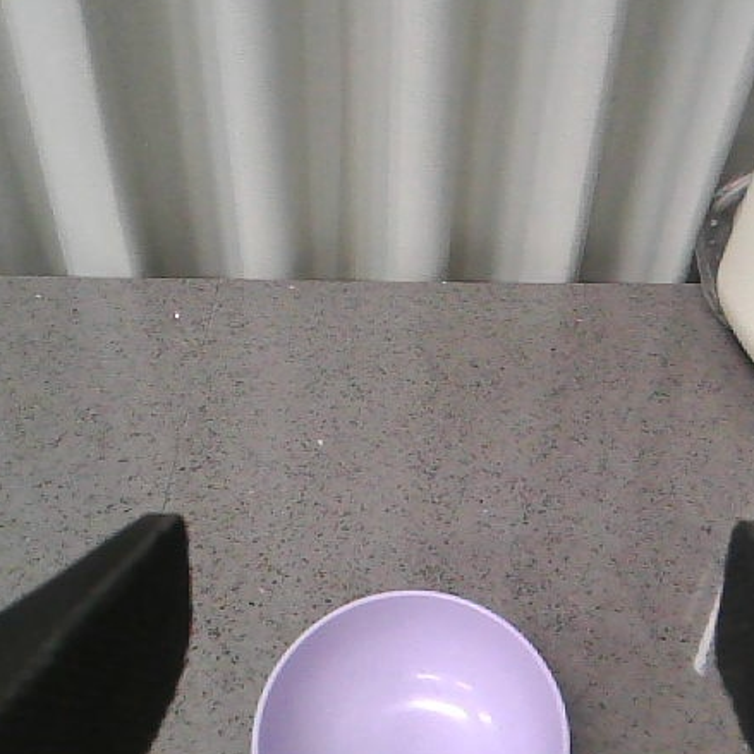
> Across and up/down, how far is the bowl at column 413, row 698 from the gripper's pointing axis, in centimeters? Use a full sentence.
It's 2.2 cm left and 22.7 cm down in the gripper's frame.
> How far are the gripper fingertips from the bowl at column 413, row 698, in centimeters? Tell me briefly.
Approximately 32.4 cm.
